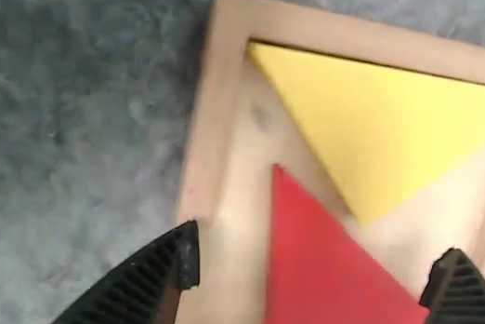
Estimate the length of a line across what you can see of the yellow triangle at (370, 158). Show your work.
Real size ≈ 5.0 cm
Endpoints: (359, 220), (388, 68)
Apparent size = √((388 - 359)² + (220 - 68)²) = 155 px
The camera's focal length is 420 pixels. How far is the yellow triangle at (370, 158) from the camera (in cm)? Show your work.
Depth = focal length · real size / apparent size = 420 · 5.0 / 155 = 13.5 cm
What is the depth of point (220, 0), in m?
0.11
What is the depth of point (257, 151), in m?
0.13
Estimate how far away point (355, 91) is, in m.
0.13
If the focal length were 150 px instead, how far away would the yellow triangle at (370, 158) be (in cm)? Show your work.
Depth = focal length · real size / apparent size = 150 · 5.0 / 155 = 4.8 cm
